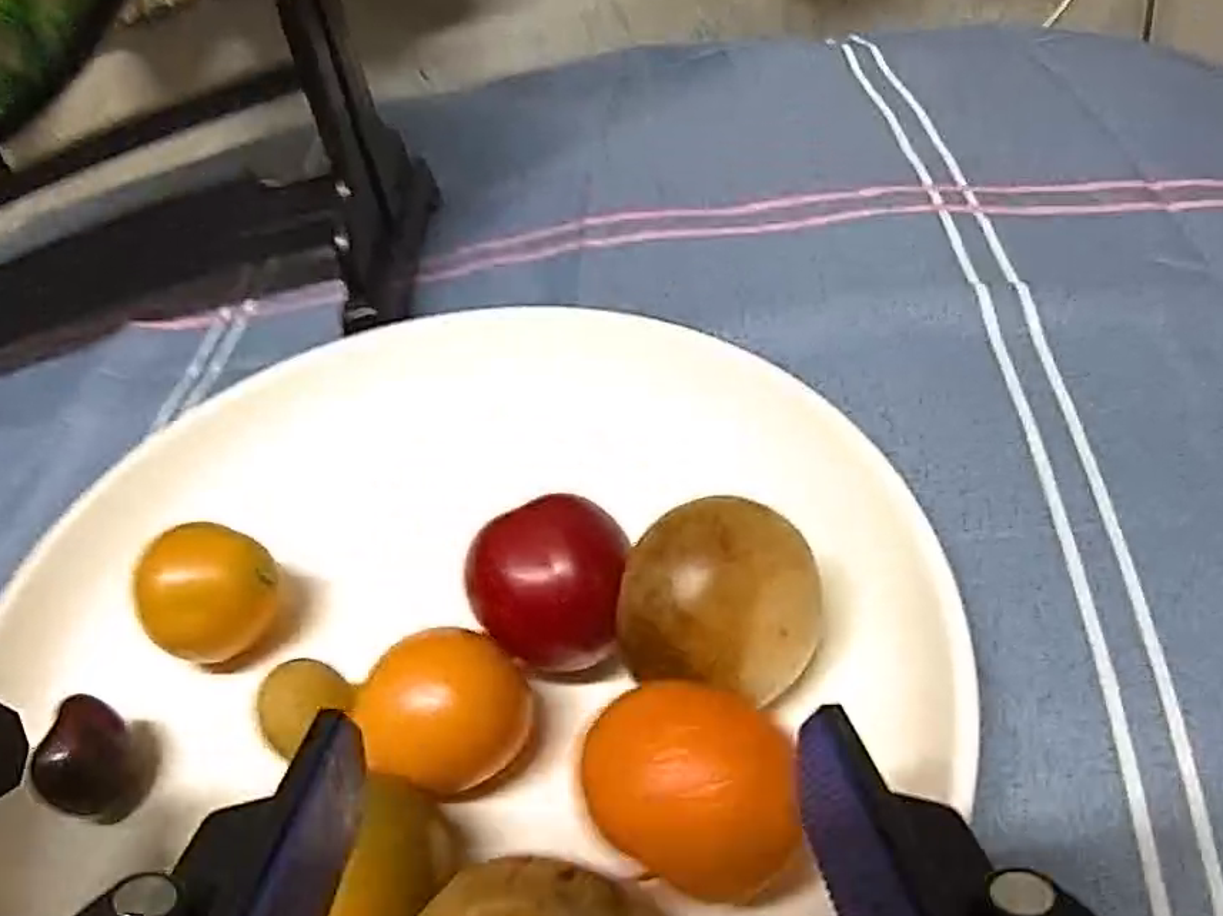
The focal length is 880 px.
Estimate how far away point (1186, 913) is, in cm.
12.6
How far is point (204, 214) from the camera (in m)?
0.337
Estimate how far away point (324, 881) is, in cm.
9.4
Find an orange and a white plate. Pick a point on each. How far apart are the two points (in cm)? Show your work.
Orange: pixel (687, 778), depth ≈ 13.4 cm
White plate: pixel (363, 455), depth ≈ 25.7 cm
Difference in the image plane ≈ 10.1 cm
Depth difference = 25.7 - 13.4 = 12.3 cm
Distance = √(difference in the image plane² + depth difference²) = √(10.1² + 12.3²) = 15.9 cm
